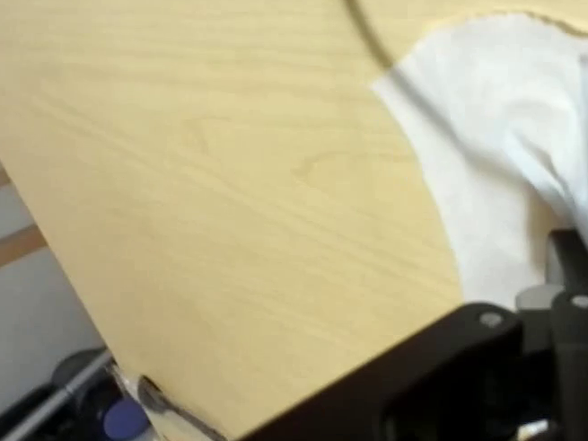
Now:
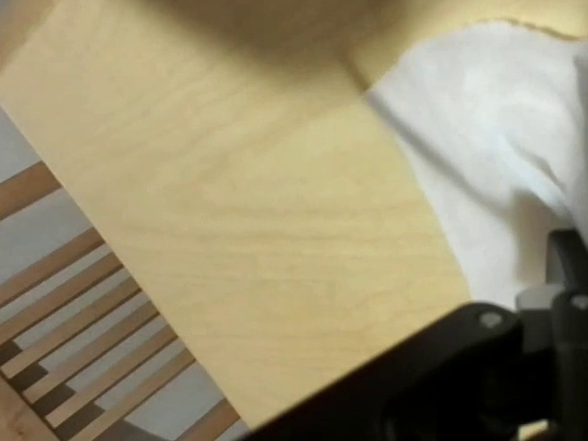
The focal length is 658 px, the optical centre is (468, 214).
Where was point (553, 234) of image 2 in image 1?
moved
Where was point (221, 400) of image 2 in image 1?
hidden
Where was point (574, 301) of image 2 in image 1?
on the gripper
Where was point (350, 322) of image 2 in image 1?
[137, 212]
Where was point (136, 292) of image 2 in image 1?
out of view
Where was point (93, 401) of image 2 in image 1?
out of view
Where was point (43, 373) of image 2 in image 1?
out of view
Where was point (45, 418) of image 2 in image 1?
out of view
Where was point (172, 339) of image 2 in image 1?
hidden
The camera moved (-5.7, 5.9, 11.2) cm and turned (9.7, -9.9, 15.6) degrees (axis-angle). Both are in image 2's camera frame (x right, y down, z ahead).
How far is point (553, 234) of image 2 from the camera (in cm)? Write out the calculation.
Match in image 1: it moved, so can't triangulate
Depth by eye ≈ 16.6 cm
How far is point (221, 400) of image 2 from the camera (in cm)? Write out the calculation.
Match in image 1: hidden, so can't triangulate
Depth by eye ≈ 110.1 cm
